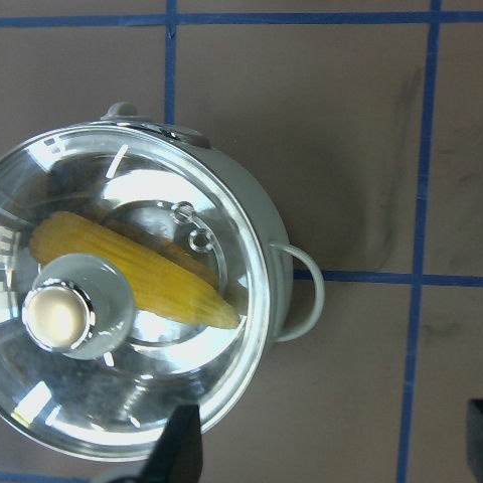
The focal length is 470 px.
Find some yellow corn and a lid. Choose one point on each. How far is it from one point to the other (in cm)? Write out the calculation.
Yellow corn: pixel (167, 291), depth ≈ 36.0 cm
Lid: pixel (89, 381), depth ≈ 36.7 cm
Gap across the image ≈ 9.7 cm
Depth gap = 36.7 - 36.0 = 0.7 cm
Straight-line distance = sqrt(gap across the image^2 + depth gap^2) = sqrt(9.7^2 + 0.7^2) = 9.7 cm
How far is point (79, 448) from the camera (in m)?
0.344
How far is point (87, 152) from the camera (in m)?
0.327
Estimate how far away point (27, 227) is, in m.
0.367
